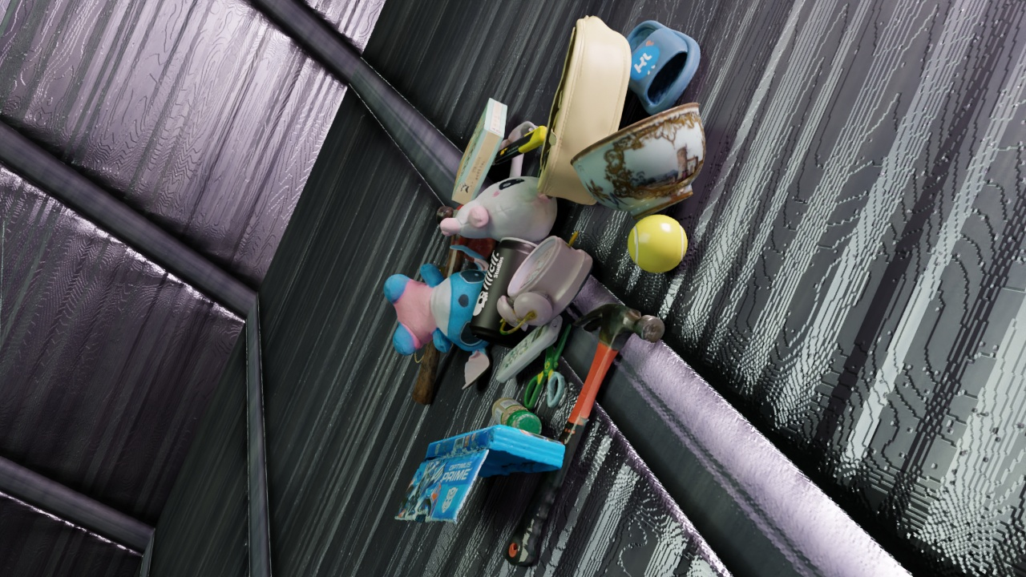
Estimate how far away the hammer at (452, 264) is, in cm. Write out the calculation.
Opposite edges: (452, 208), (425, 405)
Real size across the view ≈ 33.0 cm
Size in pixels = sqrt((452 - 425)^2 + (405 - 208)^2) = 199 px
Focal length ≈ 740 px
Distance = focal length * real size / size in pixels = 740 * 33.0 / 199 = 122.7 cm
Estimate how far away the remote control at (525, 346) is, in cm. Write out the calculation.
Opposite edges: (495, 379), (562, 319)
Real size across the view ≈ 12.1 cm
Size in pixels = sqrt((562 - 495)^2 + (379 - 319)^2) = 90 px
Distance = focal length * real size / size in pixels = 740 * 12.1 / 90 = 99.5 cm
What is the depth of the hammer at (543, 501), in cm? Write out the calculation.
Opposite edges: (647, 314), (508, 561)
Real size across the view ≈ 33.3 cm
Size in pixels = sqrt((647 - 508)^2 + (561 - 314)^2) = 283 px
Distance = focal length * real size / size in pixels = 740 * 33.3 / 283 = 87.1 cm
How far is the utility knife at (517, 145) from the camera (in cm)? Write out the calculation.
Opposite edges: (493, 164), (546, 132)
Real size across the view ≈ 10.4 cm
Size in pixels = sqrt((546 - 493)^2 + (164 - 132)^2) = 62 px
Distance = focal length * real size / size in pixels = 740 * 10.4 / 62 = 124.1 cm
